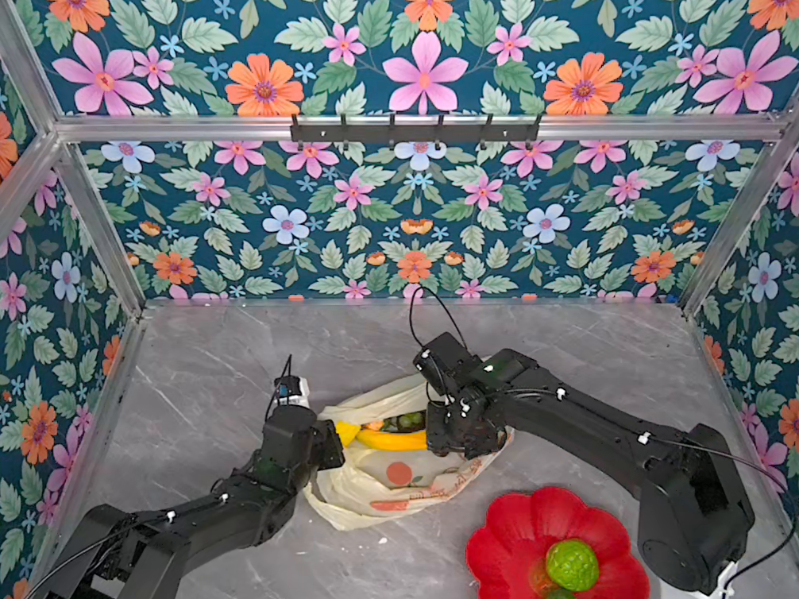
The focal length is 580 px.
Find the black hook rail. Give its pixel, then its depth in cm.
(491, 130), 93.5 cm
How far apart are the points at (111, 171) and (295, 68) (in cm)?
39.0
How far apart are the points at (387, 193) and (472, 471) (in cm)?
52.2
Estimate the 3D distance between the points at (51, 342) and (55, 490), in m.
0.253
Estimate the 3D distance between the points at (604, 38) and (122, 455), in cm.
101.9
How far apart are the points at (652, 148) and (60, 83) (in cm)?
97.0
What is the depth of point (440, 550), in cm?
90.0
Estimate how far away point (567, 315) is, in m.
1.237
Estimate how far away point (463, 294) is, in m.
1.254
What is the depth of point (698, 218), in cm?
110.8
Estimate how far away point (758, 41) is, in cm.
86.1
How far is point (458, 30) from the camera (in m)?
0.850
